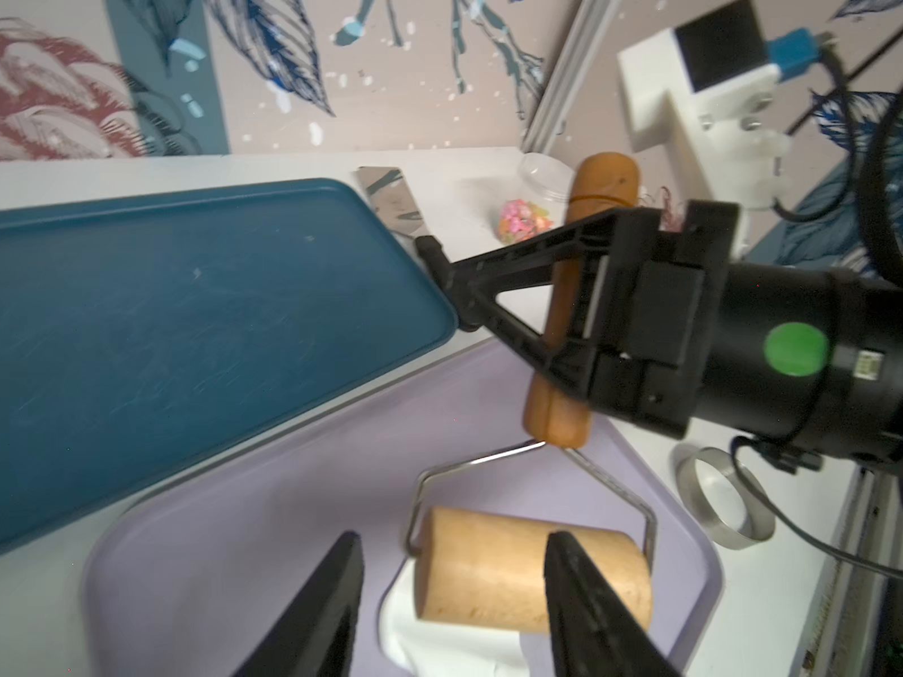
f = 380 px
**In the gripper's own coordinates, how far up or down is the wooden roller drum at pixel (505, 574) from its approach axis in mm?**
In the gripper frame, the vertical correction needed to align with the wooden roller drum at pixel (505, 574) is 52 mm down.

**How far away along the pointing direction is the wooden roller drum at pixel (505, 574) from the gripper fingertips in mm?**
Along where the gripper points, the separation between its tips and the wooden roller drum at pixel (505, 574) is 26 mm.

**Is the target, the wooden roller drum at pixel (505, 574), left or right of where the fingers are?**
To bring the tool in line with the wooden roller drum at pixel (505, 574), nudge it right.

